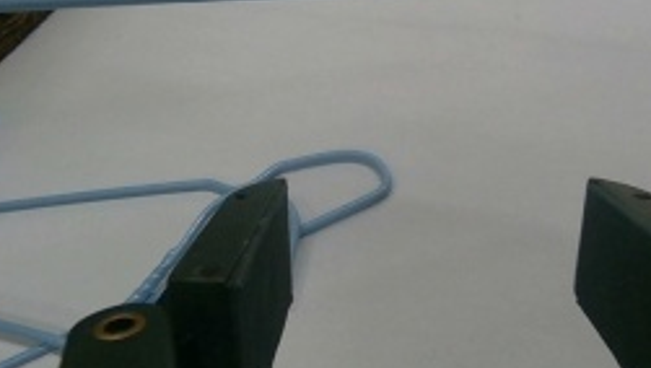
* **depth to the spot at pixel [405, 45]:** 300 mm.
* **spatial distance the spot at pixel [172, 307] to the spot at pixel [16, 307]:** 230 mm.
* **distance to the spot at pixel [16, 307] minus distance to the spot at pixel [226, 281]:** 195 mm.
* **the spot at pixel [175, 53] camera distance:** 352 mm.
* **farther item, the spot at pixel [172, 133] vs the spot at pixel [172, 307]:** The spot at pixel [172, 133].
